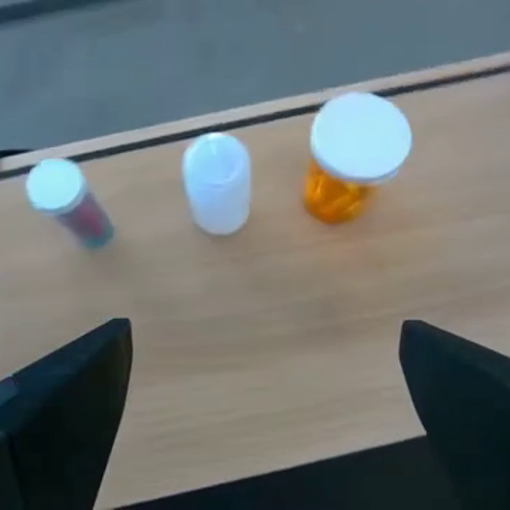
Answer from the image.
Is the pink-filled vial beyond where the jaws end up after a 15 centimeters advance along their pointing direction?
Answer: no
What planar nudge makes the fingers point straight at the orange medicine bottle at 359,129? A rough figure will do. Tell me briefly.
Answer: Shift 5 centimeters right and 4 centimeters up.
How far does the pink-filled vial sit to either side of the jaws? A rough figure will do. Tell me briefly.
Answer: That's 9 centimeters left.
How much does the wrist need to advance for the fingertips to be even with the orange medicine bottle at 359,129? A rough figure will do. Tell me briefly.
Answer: About 12 centimeters along the axis.
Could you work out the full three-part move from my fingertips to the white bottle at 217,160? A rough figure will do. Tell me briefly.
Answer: Shift 1 centimeter left, 3 centimeters up and 12 centimeters forward.
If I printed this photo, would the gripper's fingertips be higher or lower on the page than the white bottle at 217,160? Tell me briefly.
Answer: In the photo, the gripper's fingertips appear lower than the white bottle at 217,160.
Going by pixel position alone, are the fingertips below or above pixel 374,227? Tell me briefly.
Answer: The fingertips appear below pixel 374,227 in the photo.
